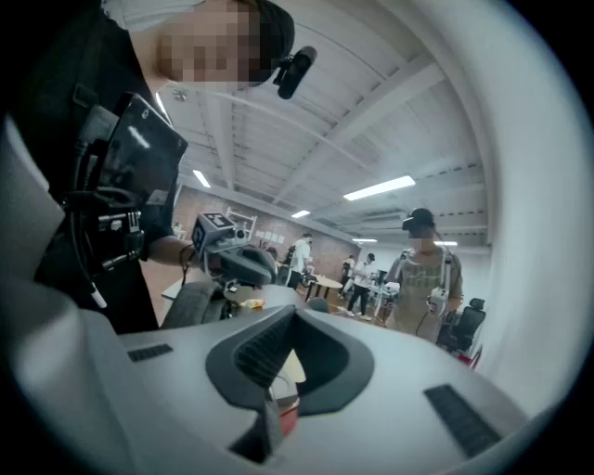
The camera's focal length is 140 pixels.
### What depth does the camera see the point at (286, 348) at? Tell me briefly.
9.0 centimeters.

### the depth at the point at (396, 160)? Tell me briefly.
Maybe 186.5 centimeters.

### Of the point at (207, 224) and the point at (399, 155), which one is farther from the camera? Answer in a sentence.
I'd go with the point at (399, 155).

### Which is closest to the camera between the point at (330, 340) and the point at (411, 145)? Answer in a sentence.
Pretty sure it's the point at (330, 340).

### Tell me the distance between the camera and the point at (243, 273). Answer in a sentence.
It's about 21.0 centimeters away.

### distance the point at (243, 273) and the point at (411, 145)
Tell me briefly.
Looks like 256.9 centimeters.

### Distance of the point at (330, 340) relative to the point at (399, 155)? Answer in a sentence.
My estimate is 270.6 centimeters.

